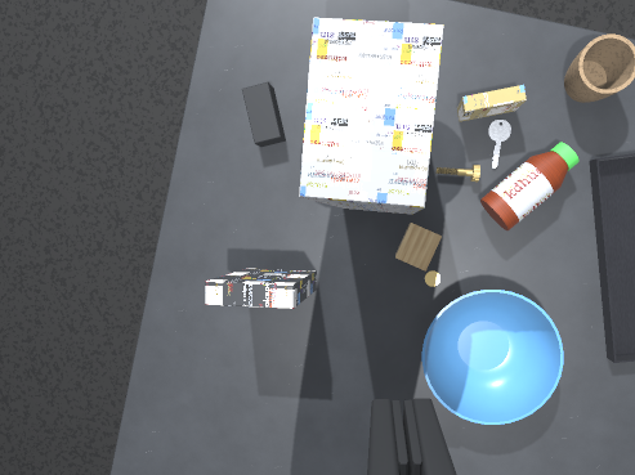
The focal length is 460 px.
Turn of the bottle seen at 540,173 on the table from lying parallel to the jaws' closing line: 40 degrees
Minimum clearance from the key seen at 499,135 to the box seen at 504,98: 0.6 cm
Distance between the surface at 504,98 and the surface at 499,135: 5.6 cm
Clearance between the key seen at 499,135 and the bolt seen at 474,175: 1.5 cm
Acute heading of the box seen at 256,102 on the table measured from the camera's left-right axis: 77 degrees
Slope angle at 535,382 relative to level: 60 degrees
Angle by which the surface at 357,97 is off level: 0 degrees
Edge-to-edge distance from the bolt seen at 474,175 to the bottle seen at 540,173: 1.8 cm
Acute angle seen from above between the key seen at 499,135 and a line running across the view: 88 degrees
